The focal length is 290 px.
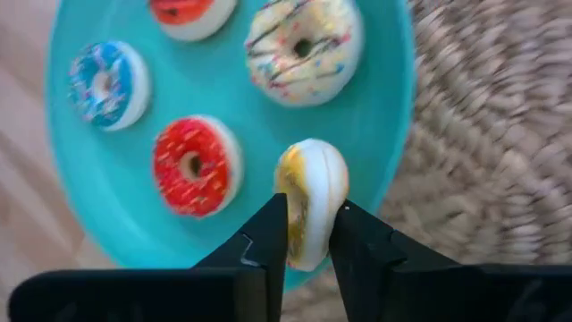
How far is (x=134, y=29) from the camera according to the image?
168 millimetres

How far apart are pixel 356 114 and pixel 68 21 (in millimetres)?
170

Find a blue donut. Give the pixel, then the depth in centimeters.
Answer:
(107, 83), 15.9 centimeters

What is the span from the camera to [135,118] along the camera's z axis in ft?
0.543

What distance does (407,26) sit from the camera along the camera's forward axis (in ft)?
0.343

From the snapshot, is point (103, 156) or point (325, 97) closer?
point (325, 97)

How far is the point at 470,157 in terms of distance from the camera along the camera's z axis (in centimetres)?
11.4

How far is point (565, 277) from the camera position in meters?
0.035

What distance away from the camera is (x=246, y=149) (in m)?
0.151

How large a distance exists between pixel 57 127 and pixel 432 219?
211mm

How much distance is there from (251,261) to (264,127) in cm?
9.4

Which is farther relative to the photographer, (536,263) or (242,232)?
(536,263)

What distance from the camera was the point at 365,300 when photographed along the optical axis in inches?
2.94

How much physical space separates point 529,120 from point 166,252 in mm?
175

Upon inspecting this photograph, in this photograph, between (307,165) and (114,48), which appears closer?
(307,165)

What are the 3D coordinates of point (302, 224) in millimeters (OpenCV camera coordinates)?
(6, 22, 96)

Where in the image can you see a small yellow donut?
(309, 193)

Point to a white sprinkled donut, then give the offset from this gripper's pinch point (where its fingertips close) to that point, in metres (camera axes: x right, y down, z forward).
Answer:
(304, 49), offset (-0.002, -0.063, 0.008)

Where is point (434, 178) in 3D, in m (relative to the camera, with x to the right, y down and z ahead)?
(0.062, 0.008, 0.120)

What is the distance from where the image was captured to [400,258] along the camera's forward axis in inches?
2.46
